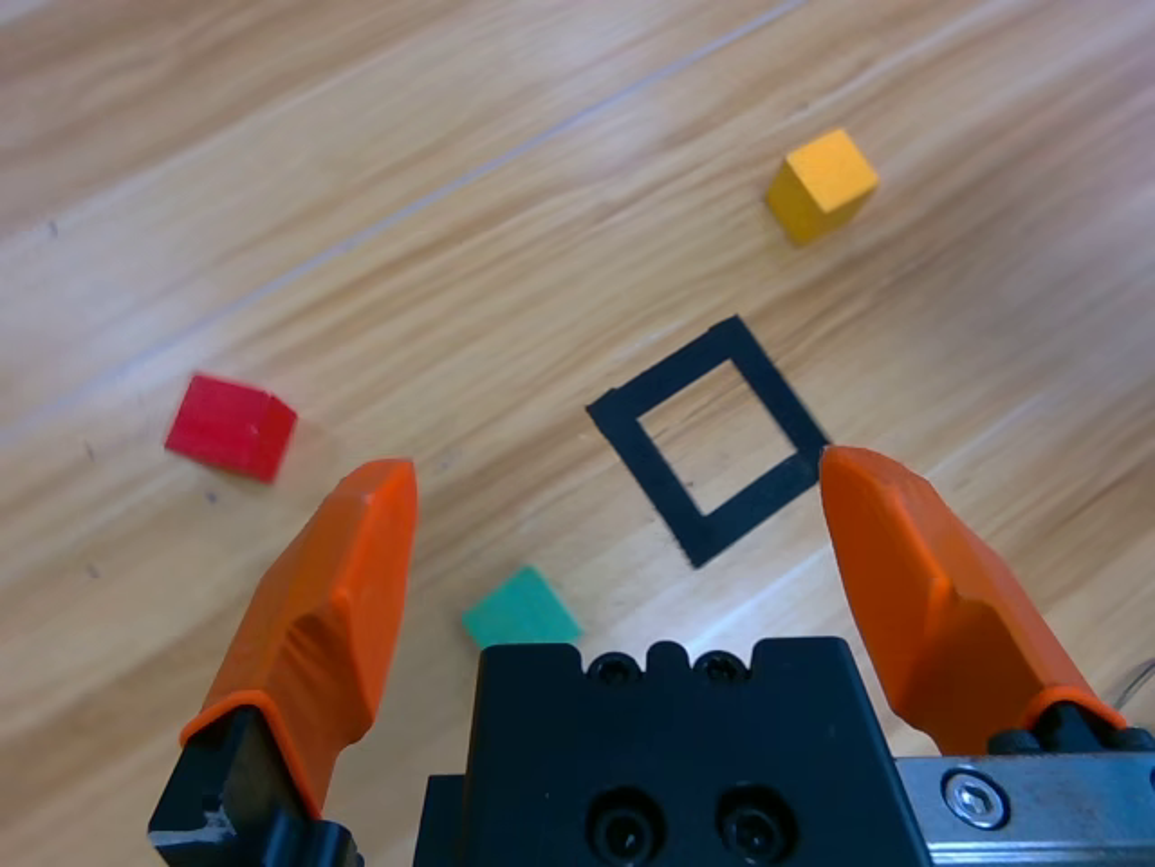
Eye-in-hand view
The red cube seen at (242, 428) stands 4.0 cm high.
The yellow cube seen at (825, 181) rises 4.1 cm from the table.
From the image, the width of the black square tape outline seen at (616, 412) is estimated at 9.9 cm.
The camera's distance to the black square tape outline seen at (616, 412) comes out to 38.4 cm.
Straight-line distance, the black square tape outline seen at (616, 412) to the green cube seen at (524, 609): 12.1 cm.
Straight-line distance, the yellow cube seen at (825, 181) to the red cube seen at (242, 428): 32.2 cm.
